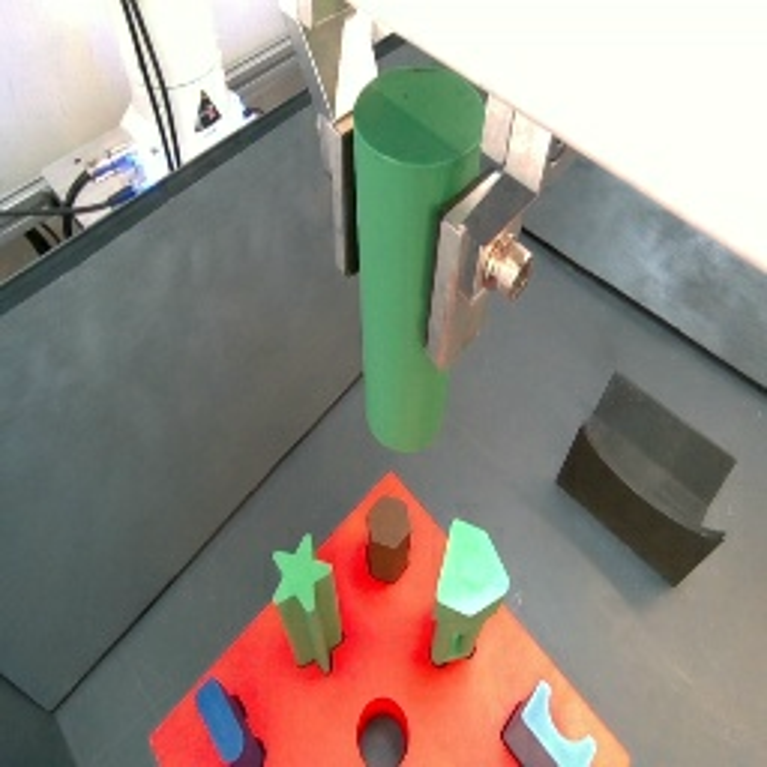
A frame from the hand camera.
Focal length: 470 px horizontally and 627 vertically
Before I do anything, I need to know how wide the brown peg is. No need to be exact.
My estimate is 3 centimetres.
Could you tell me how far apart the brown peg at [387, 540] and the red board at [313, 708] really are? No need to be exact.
It comes to 10 centimetres.
